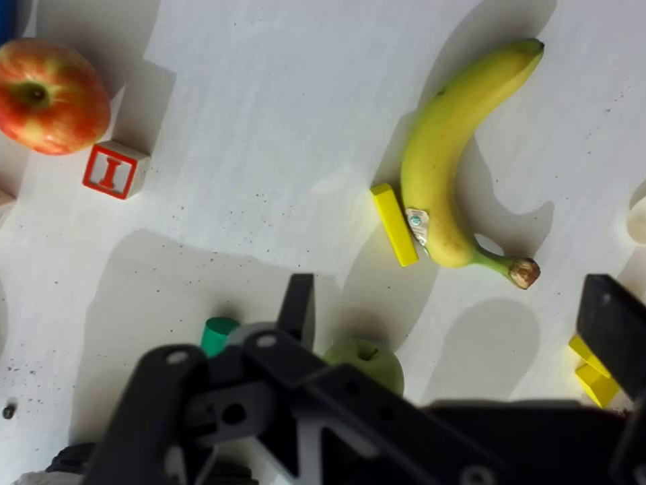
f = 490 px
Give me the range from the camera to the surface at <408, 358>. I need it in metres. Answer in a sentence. The camera is 0.427 metres from the surface at <408, 358>.
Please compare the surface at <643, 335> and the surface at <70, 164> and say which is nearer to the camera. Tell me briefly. Closer: the surface at <643, 335>
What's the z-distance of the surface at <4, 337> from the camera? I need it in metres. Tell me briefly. Depth: 0.403 metres.
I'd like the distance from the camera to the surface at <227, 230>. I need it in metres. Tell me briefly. Around 0.387 metres.
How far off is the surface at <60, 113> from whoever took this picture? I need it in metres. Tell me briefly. 0.306 metres from the camera.
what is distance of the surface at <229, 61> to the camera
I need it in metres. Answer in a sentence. It's about 0.353 metres away.
